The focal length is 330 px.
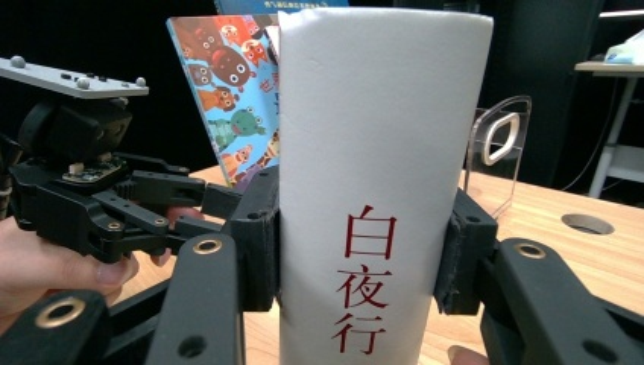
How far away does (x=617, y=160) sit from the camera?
1456mm

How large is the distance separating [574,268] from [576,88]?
1381 mm

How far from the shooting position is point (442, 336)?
24.9 centimetres

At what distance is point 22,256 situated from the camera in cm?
17.7

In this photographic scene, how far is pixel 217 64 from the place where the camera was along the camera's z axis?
35.7cm

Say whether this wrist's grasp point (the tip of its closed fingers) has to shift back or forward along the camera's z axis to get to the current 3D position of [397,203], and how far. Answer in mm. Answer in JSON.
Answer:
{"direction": "back", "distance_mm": 45}

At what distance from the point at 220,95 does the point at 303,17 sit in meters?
0.322

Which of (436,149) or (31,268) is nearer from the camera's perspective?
(436,149)

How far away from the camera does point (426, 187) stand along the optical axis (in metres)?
0.067

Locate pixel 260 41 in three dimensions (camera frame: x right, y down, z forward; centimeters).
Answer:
(-7.2, -16.7, 39.1)

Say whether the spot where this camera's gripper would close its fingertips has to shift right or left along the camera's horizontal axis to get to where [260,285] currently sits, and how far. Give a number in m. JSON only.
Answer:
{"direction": "left", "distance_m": 0.022}

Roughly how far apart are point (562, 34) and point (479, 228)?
1725 millimetres

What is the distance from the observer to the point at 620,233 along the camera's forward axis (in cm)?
36.7

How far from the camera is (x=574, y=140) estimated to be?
59.24 inches

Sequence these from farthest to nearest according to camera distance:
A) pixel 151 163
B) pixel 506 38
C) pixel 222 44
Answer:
pixel 506 38, pixel 222 44, pixel 151 163

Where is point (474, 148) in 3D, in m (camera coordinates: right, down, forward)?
(0.138, -0.031, 0.297)

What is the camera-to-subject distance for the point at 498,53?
5.774 ft

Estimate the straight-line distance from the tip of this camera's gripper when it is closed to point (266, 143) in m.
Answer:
0.283

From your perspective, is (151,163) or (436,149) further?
(151,163)

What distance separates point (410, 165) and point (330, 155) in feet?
0.052

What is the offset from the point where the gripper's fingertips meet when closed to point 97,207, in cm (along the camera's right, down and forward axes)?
(-12.6, 0.7, 5.9)

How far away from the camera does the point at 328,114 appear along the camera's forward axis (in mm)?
61

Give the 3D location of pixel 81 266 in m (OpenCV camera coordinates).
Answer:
(-0.131, 0.046, 0.179)

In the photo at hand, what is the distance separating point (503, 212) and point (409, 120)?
402 mm

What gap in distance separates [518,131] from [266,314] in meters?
0.315

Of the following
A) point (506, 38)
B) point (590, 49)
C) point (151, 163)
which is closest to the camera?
point (151, 163)

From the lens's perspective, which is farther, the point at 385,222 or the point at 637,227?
the point at 637,227
